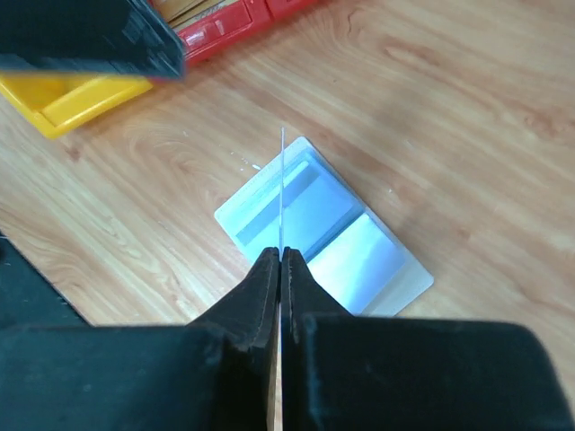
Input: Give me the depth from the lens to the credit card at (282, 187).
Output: 31.7 cm
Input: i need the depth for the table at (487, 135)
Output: 29.9 cm
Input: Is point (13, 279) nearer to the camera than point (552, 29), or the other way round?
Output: Point (552, 29)
